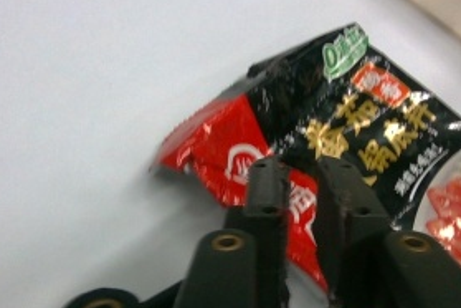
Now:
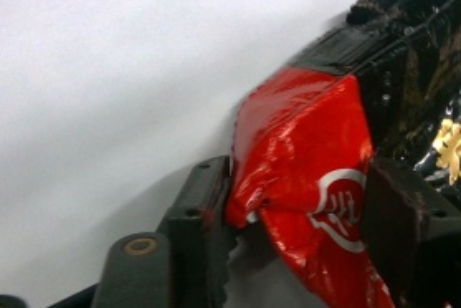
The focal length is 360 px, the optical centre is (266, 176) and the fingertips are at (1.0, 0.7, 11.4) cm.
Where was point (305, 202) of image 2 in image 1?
[220, 162]
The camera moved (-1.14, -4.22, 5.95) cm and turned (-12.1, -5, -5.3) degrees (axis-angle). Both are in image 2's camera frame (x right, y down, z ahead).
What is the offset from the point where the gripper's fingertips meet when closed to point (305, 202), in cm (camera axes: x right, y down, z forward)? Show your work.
In image 1: (220, 162)
Lens distortion: small
With the camera's turn undone = (220, 162) rotated by (12.1, 5, 5.3) degrees = (256, 82)
Parallax in y = 82 − 202 = -120 px
Pixels from centre = 82 − 176 = -94 px
Depth = (focal length × move down − pixels from centre × move ahead) / parallax = (360 × (-4.22) − (-94) × 5.95) / (-120) = (-1519.2 − (-559.3)) / (-120) = -959.9 / (-120) = 8.0 cm
Right of the camera = (x − centre x) × depth / focal length = (305 − 266) × 8.0 / 360 = 0.9 cm
Down from the camera = (y − centre y) × depth / focal length = (202 − 176) × 8.0 / 360 = 0.6 cm
Offset = (right, down, depth) − fingertips = (0.9, 0.6, 8.0) − (1.0, 0.7, 11.4) = (-0.1, -0.1, -3.4) cm
Between the fingers? maybe
